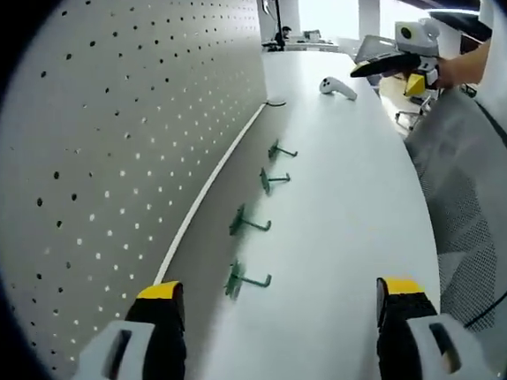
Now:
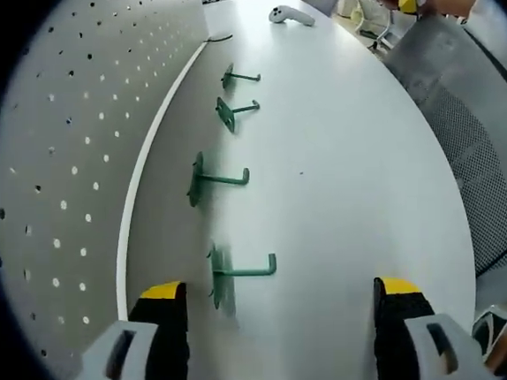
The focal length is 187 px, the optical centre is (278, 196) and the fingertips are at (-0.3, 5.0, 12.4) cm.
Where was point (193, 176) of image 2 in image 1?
[236, 217]
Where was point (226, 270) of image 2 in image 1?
[239, 275]
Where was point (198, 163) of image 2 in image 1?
[240, 210]
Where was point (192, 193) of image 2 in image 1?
[233, 227]
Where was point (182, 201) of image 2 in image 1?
[224, 232]
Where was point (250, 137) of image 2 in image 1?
[278, 200]
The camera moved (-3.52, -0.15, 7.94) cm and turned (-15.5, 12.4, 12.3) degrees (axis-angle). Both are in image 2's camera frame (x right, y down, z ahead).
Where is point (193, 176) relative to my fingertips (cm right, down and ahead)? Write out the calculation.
Same point in image 1: (236, 217)
Lens distortion: small
With the camera's turn undone = (236, 217) rotated by (15.5, -12.4, -12.3) degrees = (191, 180)
Parallax in y = 180 − 176 = 4 px, too small to triangulate
Depth ≈ 13.4 cm
Right of the camera ≈ -6.6 cm
Down from the camera ≈ -1.6 cm
Offset = (right, down, depth) − fingertips = (-6.6, -1.6, 13.4) − (-0.3, 5.0, 12.4) = (-6.3, -6.6, 1.0) cm
If I closed now, would that point be between the fingertips? no
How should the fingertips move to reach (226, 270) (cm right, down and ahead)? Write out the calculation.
Same point in image 1: (239, 275)
Lens distortion: too large to triangulate
Depth ≈ 11.9 cm
Right of the camera ≈ -3.6 cm
Down from the camera ≈ 5.1 cm
Offset = (right, down, depth) − fingertips = (-3.6, 5.1, 11.9) − (-0.3, 5.0, 12.4) = (-3.3, 0.1, -0.5) cm
If I closed now, would that point be between the fingertips? maybe
